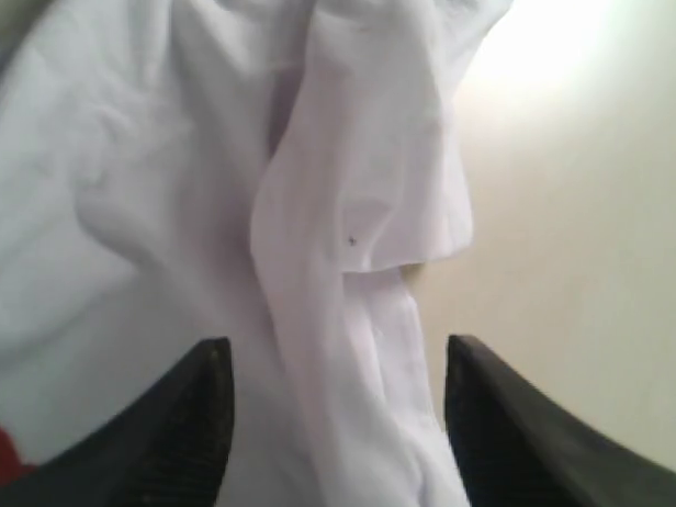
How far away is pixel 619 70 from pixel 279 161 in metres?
0.282

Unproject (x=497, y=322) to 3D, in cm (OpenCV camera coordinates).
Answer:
(8.6, 3.7, 29.4)

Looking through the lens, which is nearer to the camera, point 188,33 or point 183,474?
point 183,474

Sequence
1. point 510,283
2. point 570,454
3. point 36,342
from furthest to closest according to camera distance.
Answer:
point 510,283, point 36,342, point 570,454

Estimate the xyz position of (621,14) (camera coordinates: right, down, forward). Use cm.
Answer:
(20.8, -17.6, 39.6)

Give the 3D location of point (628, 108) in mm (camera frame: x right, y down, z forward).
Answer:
(204, -102, 381)

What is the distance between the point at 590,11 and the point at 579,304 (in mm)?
210

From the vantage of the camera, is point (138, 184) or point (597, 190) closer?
point (138, 184)

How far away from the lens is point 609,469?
0.227 ft

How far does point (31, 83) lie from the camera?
196 mm

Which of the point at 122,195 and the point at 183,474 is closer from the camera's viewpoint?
the point at 183,474

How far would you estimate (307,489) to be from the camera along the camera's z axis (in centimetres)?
22.8

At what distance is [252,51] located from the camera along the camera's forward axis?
244 mm

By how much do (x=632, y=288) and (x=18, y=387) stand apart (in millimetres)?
341

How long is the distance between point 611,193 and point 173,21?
0.287 meters

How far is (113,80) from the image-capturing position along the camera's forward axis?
211 mm

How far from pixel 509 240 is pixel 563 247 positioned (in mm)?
43

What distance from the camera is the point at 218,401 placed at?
4.16 inches

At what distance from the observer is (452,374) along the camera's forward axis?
0.114 meters

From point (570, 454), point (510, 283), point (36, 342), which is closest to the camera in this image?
point (570, 454)

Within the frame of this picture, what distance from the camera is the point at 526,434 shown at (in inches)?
3.10

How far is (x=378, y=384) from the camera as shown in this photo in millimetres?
237

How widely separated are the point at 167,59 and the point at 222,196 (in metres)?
0.061
